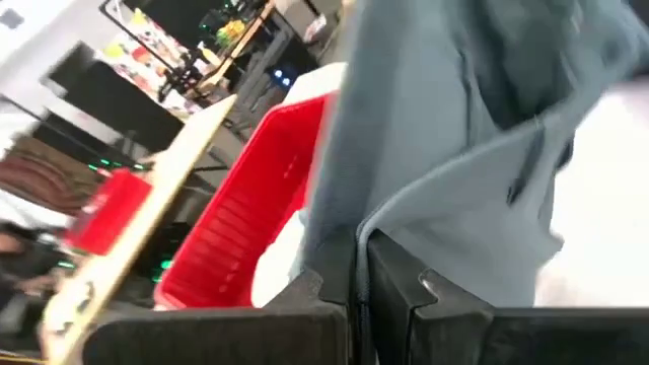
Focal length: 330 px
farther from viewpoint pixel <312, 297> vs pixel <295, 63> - Pixel <295, 63>
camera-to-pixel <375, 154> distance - 4 inches
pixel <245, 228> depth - 34 inches
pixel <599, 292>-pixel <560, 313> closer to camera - Pixel <560, 313>
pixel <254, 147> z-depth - 35 inches
